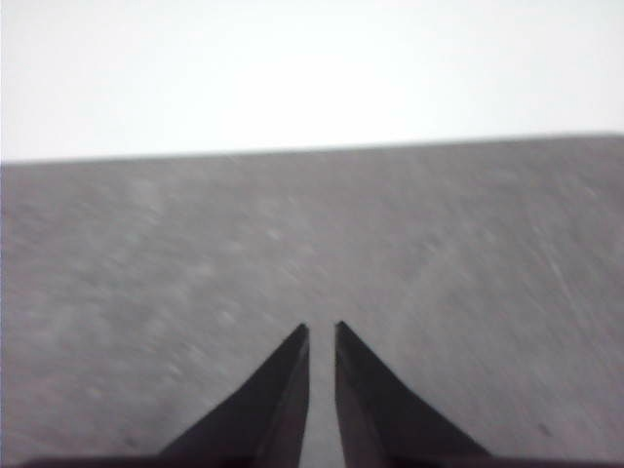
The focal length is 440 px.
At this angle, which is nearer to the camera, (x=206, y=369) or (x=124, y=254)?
(x=206, y=369)

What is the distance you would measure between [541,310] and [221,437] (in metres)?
0.356

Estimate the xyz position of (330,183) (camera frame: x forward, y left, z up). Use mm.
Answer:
(605, -14, 68)

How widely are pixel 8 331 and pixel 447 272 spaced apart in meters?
0.383

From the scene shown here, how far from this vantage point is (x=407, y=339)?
1.116 feet

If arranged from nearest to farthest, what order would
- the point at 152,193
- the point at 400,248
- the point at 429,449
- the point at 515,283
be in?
the point at 429,449 → the point at 515,283 → the point at 400,248 → the point at 152,193

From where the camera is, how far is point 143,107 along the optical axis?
68.4cm

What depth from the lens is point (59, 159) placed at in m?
0.721

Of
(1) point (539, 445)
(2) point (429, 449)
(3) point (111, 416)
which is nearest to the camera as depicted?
(2) point (429, 449)

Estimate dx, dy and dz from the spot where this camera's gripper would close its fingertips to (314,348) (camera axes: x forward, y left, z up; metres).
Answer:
(0.212, 0.005, -0.059)

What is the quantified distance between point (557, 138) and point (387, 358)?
58.4 centimetres

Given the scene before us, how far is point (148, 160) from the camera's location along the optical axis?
711 mm

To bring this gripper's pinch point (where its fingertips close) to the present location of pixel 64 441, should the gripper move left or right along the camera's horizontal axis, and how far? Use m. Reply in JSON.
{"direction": "left", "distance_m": 0.160}

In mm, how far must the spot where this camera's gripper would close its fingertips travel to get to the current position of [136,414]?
225

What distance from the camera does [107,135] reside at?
705 mm

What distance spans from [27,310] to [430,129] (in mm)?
593

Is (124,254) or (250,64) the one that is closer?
(124,254)

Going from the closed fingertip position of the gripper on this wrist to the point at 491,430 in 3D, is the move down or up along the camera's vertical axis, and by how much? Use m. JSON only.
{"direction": "down", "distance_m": 0.092}

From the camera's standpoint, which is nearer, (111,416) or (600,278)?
(111,416)

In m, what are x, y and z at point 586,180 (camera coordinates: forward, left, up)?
(0.581, -0.350, 0.068)

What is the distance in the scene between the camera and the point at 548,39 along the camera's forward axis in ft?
2.125

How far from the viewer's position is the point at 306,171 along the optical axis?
649mm

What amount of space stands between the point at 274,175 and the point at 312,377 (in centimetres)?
37.6

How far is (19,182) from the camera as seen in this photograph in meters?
0.645

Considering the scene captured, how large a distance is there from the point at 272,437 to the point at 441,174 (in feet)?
1.919

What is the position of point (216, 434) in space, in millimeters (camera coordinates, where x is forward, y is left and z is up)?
(72, 17, -33)

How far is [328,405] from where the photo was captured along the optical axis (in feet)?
0.955
